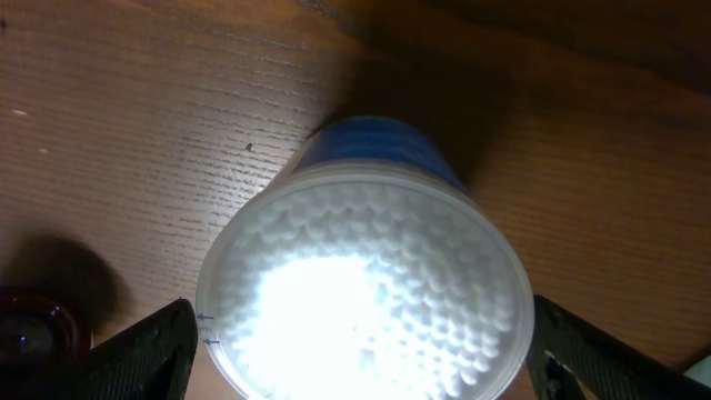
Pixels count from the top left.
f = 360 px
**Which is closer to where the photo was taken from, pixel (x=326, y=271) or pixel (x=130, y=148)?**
pixel (x=326, y=271)

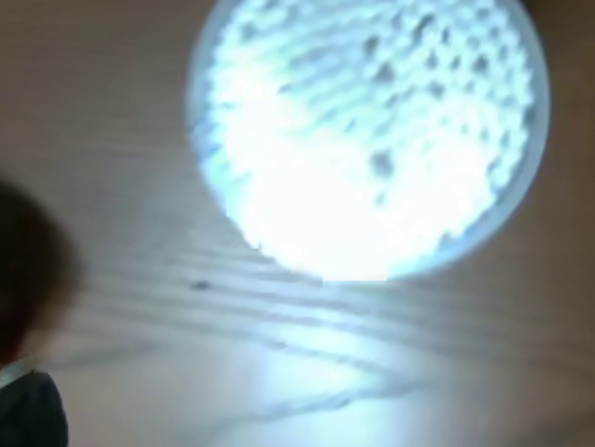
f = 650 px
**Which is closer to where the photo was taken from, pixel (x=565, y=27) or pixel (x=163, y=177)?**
pixel (x=565, y=27)

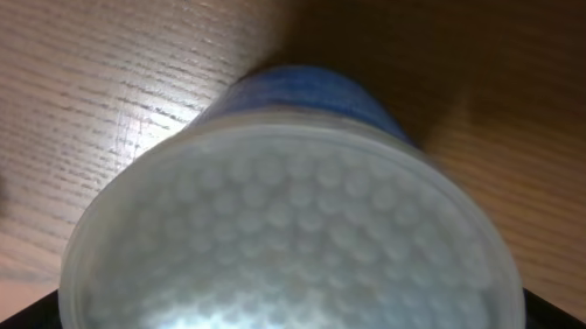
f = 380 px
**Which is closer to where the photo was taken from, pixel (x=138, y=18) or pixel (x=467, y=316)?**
pixel (x=467, y=316)

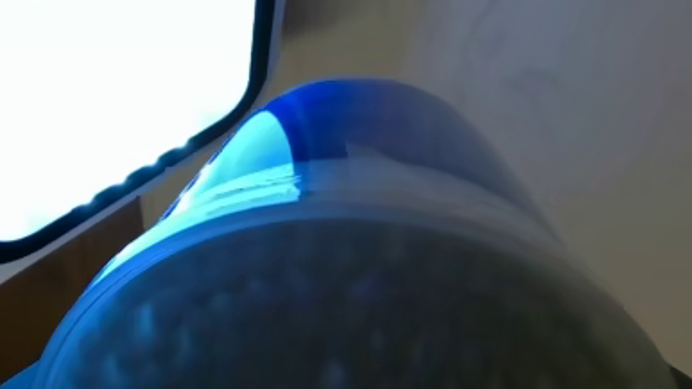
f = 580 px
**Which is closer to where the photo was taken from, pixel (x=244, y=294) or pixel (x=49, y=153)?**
pixel (x=244, y=294)

